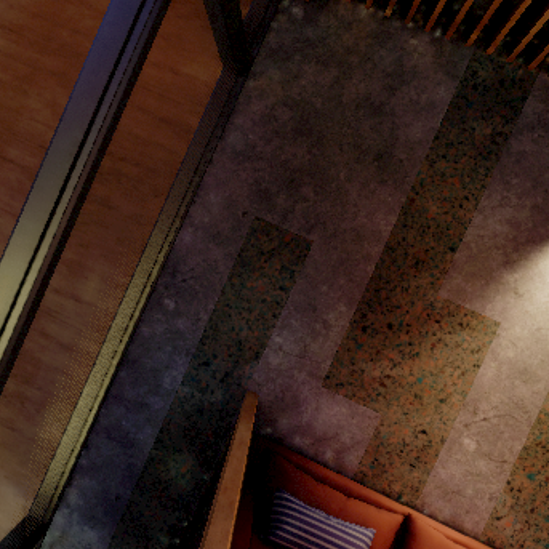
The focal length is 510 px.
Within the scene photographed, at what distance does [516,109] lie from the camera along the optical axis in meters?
3.98

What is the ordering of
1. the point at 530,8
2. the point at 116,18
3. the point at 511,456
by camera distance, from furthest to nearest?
the point at 511,456, the point at 530,8, the point at 116,18

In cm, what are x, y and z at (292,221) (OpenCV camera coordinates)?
(12, -42, 401)

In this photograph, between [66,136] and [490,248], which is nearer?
[66,136]

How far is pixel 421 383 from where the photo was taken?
4022mm

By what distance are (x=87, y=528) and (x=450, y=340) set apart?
324cm

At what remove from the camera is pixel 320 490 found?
364cm

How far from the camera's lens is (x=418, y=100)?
3.99 meters

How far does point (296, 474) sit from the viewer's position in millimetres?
3666

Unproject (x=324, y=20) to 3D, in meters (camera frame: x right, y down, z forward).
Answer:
(0.37, -1.98, 3.98)

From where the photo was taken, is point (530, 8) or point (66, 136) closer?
point (66, 136)

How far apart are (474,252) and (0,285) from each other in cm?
329

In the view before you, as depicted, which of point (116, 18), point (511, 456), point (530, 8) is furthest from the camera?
point (511, 456)

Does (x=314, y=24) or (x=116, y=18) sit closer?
(x=116, y=18)

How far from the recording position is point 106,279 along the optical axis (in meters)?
4.04

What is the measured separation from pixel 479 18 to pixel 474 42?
0.17 metres

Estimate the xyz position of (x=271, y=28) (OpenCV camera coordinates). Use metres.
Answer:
(-0.04, -1.94, 3.99)

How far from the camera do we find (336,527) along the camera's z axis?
3405mm

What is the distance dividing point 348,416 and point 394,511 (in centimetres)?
71

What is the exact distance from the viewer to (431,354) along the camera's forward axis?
4.02m

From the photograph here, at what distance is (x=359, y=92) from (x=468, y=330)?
1.99m

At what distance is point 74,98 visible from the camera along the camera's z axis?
1960 millimetres

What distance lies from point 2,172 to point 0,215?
1.18 ft
